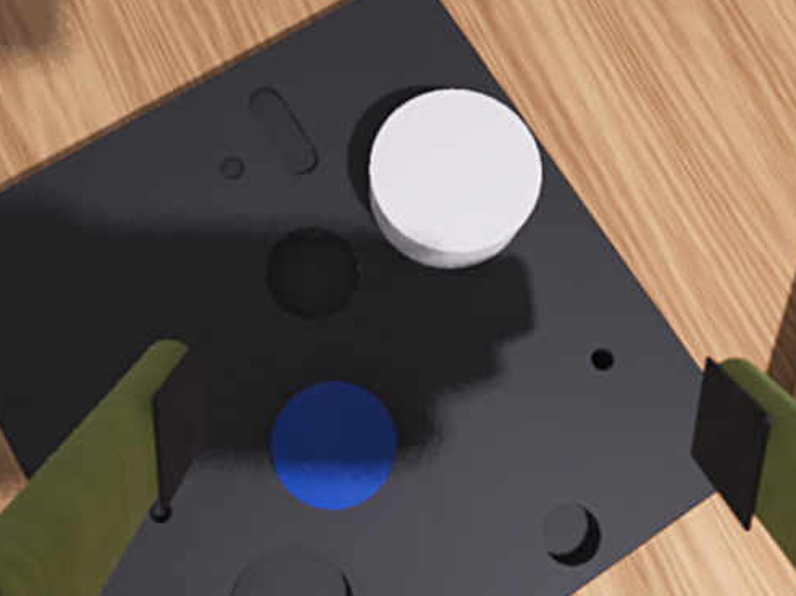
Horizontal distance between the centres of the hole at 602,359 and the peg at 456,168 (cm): 7.6
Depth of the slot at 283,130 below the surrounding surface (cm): 0.4
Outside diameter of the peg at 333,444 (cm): 3.9
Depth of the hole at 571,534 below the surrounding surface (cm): 0.8
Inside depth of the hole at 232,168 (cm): 0.3
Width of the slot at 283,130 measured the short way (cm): 1.2
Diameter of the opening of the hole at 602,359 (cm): 0.8
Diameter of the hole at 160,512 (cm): 0.7
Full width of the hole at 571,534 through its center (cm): 1.9
